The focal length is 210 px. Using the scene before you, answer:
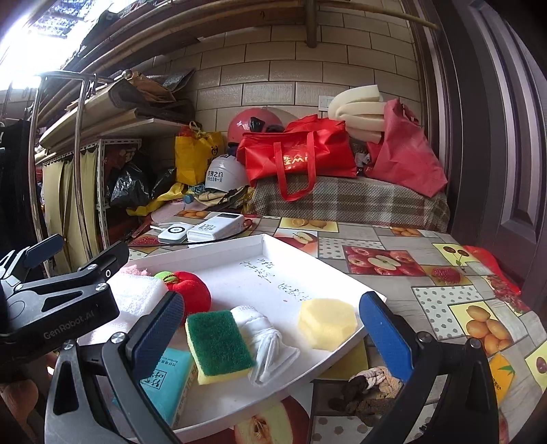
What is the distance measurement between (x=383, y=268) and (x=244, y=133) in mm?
631

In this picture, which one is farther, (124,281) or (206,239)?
(206,239)

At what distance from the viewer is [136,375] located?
0.172ft

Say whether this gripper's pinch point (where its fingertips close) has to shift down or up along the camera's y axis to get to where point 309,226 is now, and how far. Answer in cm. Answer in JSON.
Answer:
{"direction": "up", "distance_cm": 5.0}

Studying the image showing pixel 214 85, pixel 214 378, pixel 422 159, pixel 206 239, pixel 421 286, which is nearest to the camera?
pixel 214 378

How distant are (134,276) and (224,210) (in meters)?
0.607

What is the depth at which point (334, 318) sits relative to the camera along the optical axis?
0.628 feet

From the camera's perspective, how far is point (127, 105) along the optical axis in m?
0.532

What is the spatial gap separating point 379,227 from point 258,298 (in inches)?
17.35

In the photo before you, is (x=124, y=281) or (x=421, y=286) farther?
(x=421, y=286)

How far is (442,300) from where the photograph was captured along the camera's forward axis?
238 millimetres

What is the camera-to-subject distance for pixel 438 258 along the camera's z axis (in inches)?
14.47

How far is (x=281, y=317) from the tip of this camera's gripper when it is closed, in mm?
122

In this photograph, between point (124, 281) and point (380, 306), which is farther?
point (124, 281)

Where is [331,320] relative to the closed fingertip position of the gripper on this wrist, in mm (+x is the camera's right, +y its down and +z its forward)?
(59, 51, 60)

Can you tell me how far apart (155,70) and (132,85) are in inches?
27.64

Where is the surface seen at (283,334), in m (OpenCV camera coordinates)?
(0.013, 0.110, 0.207)

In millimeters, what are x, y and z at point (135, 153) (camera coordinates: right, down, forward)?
(-716, -413, 893)

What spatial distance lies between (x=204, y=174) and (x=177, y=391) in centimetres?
87.1

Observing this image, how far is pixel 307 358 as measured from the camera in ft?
0.572

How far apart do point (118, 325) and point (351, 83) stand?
1.185m

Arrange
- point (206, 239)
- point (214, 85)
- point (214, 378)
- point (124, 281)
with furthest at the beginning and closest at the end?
point (214, 85) > point (206, 239) > point (124, 281) > point (214, 378)

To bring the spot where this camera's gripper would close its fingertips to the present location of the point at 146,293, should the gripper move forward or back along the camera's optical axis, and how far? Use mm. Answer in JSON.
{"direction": "forward", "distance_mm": 36}

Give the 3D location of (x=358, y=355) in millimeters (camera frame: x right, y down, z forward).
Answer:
(89, 127, 176)

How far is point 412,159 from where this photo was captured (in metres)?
0.549

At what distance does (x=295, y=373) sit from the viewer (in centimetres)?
15.7

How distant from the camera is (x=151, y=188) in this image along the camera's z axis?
837mm
